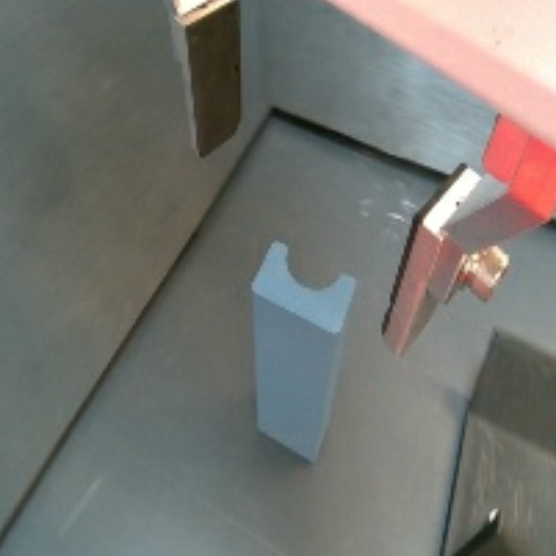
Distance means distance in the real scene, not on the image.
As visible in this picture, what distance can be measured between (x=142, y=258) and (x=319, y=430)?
147 mm

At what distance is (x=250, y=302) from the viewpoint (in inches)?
11.77

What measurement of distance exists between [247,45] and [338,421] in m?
0.254

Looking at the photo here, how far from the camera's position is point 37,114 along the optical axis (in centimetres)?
25.2

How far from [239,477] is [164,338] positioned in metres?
0.087

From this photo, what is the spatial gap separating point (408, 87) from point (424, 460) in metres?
0.223

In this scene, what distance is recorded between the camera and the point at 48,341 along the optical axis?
242mm

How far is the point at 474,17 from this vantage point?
2.76 inches

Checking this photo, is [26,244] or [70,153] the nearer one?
[26,244]

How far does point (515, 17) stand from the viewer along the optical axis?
68mm

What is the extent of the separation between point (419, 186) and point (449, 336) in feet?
0.359

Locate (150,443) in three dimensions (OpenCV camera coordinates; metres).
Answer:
(-0.075, 0.073, 0.249)

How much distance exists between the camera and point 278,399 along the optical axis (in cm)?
22.1

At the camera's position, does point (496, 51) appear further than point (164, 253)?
No

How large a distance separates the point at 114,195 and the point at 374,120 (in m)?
0.212

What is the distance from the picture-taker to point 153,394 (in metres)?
0.265

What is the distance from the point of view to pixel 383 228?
1.098ft

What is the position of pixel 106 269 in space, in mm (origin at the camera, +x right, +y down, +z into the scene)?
(-108, -4, 270)

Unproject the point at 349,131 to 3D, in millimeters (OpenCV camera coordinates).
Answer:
(60, -92, 370)

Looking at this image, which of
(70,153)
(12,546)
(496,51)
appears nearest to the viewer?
(496,51)

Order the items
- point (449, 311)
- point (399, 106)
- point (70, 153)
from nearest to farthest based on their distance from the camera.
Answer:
point (70, 153)
point (449, 311)
point (399, 106)

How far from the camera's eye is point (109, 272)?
27.1 cm
